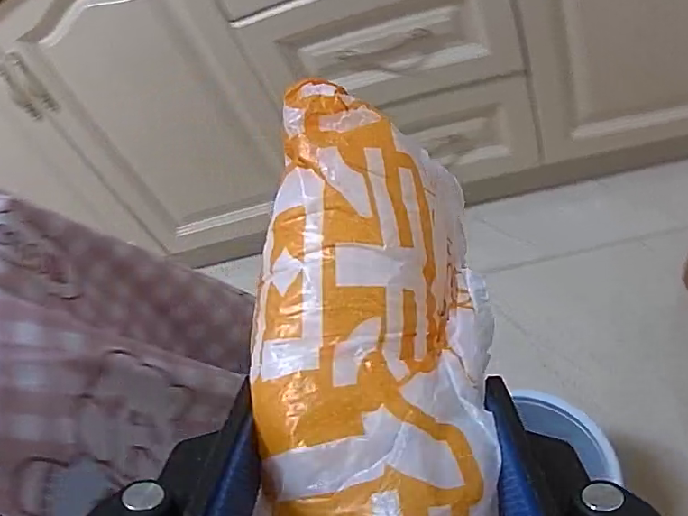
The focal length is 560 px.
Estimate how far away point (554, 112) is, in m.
0.896
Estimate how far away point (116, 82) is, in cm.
82.8
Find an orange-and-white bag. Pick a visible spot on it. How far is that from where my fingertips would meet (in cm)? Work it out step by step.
Where the fingertips would meet: at (379, 405), depth ≈ 12.9 cm
Orange-and-white bag: at (372, 317), depth ≈ 10.5 cm
Forward = object depth - fingertip depth = 10.5 - 12.9 = -2.4 cm
Right of the fingertips ≈ -0.1 cm
Down from the fingertips ≈ -2.4 cm
Total distance = sqrt(forward^2 + right^2 + down^2) = sqrt((-2.4)^2 + (-0.1)^2 + (-2.4)^2) = 3.4 cm
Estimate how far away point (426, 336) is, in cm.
10.9
